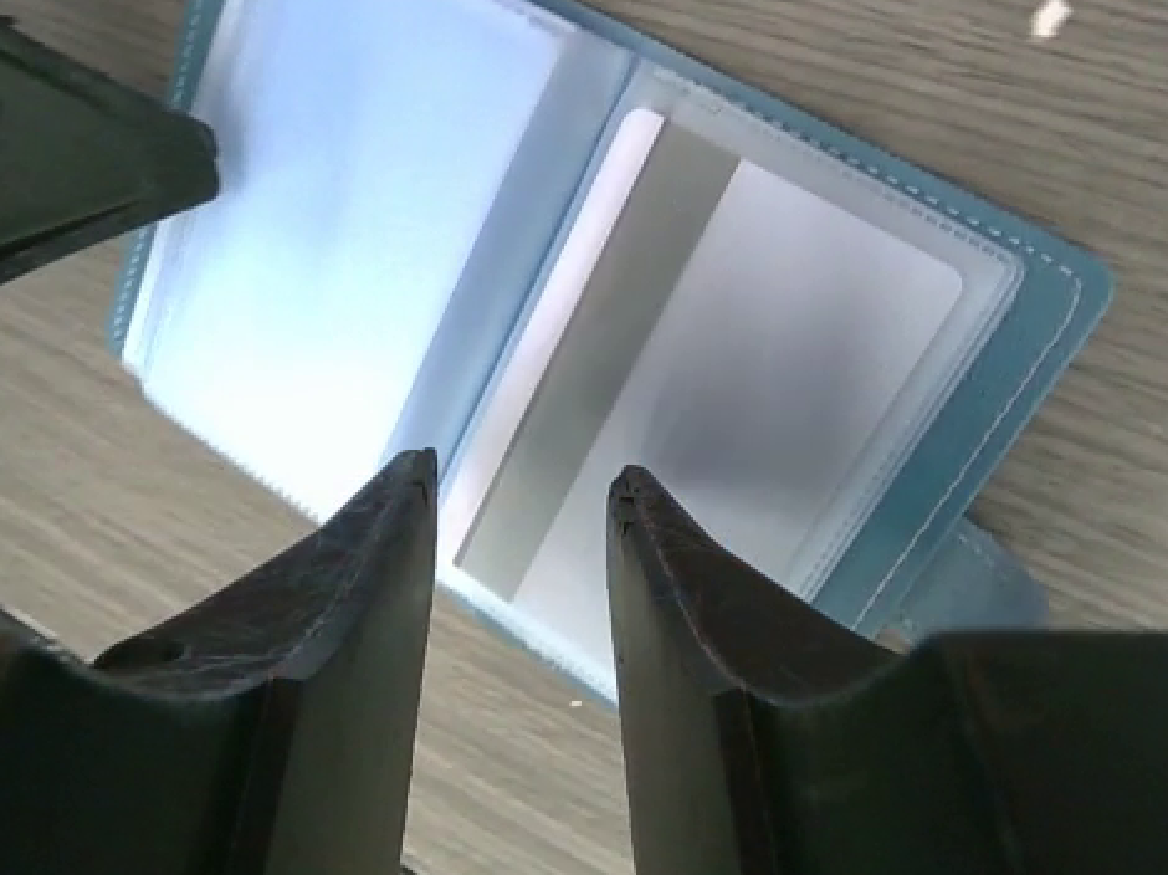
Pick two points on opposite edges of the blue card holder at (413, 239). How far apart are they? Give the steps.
Real span ≈ 8.9 cm
Edges: (445, 528), (679, 52)
Span in pixels = √((679 - 445)² + (528 - 52)²) = 530 px
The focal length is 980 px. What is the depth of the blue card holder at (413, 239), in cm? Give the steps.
Depth = focal length · real span / span in pixels = 980 · 8.9 / 530 = 16.5 cm
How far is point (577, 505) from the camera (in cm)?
16.3
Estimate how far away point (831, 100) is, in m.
0.141
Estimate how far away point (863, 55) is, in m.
0.138
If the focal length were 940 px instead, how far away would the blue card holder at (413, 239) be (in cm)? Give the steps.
Depth = focal length · real span / span in pixels = 940 · 8.9 / 530 = 15.8 cm
